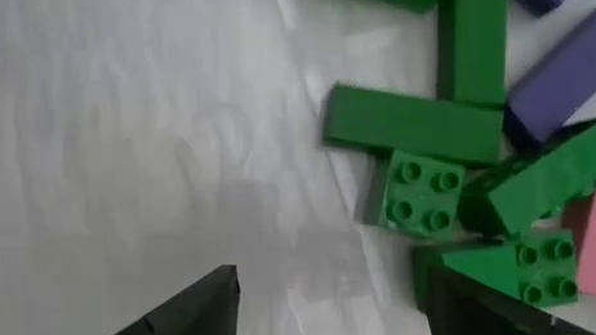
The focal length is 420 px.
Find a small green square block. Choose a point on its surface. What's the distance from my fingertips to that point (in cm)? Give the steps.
Where the fingertips would meet: at (328, 289), depth: about 10.9 cm
Small green square block: at (423, 191), depth: about 16.8 cm
Ahead = object depth - fingertip depth = 16.8 - 10.9 = 5.9 cm
Right of the fingertips: about 4.4 cm
Down from the fingertips: about -2.9 cm
Total distance = sqrt(ahead^2 + right^2 + down^2) = sqrt(5.9^2 + 4.4^2 + (-2.9)^2) = 7.9 cm
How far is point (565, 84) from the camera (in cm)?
18.2
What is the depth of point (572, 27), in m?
0.200
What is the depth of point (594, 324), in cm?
20.2
